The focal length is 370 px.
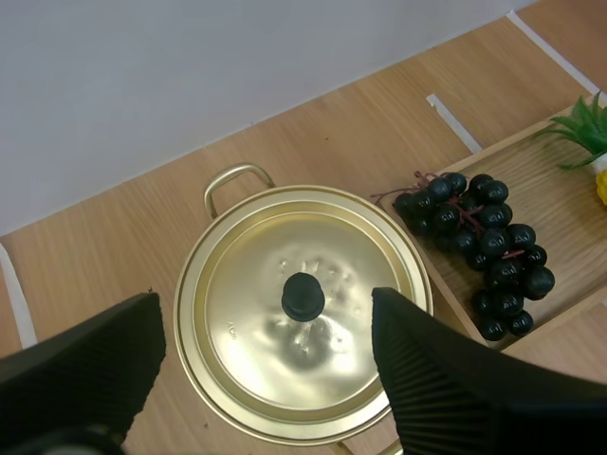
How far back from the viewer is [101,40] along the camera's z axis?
243 mm

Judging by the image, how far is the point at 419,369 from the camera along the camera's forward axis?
3.16 inches

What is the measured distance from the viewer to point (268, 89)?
0.363 metres

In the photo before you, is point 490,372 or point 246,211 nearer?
point 490,372

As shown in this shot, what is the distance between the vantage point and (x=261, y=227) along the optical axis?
0.896 ft

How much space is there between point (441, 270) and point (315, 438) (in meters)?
0.176

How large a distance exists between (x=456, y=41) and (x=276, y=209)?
1.098 feet

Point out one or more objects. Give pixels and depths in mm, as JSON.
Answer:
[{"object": "gold lid", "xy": [285, 370], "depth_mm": 231}]

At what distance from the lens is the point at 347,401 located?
0.744ft

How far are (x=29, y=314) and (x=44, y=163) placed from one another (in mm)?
131

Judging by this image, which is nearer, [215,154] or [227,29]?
[227,29]

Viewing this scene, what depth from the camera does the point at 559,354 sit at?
30.1 cm

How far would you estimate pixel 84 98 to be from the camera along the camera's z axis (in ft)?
0.895

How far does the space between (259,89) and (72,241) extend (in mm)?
228

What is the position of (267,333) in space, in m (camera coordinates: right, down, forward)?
(-0.027, 0.069, 0.238)

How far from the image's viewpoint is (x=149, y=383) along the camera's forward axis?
0.107 metres

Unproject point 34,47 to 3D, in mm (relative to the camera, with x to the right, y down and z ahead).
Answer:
(-172, -112, 228)

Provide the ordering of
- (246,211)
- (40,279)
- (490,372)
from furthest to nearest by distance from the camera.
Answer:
1. (40,279)
2. (246,211)
3. (490,372)
